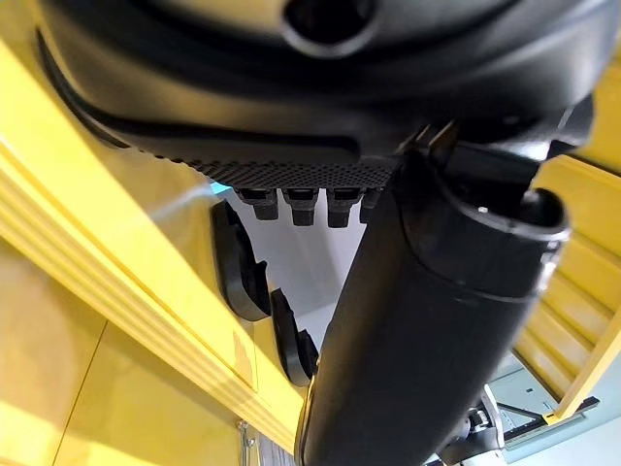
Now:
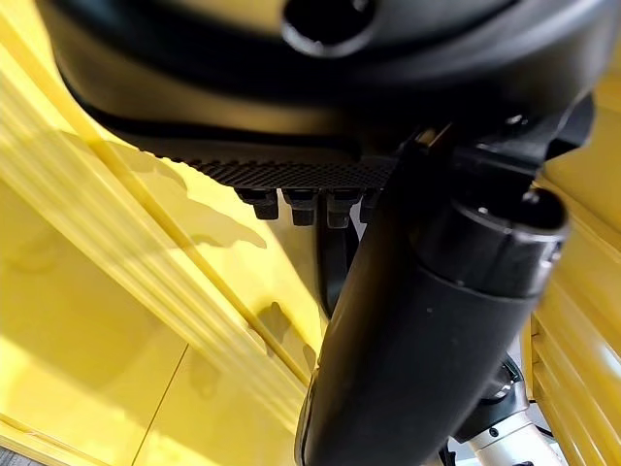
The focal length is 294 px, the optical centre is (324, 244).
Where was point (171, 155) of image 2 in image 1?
on the gripper
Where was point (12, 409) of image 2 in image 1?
out of view
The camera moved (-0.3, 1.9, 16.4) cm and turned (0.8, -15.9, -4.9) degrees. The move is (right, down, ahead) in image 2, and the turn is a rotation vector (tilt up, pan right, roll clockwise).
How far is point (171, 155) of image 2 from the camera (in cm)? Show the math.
Match in image 1: it moves with the camera, so can't triangulate
Depth ≈ 6.8 cm
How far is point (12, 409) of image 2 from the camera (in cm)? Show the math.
Match in image 1: out of view, so can't triangulate
Depth ≈ 38.3 cm
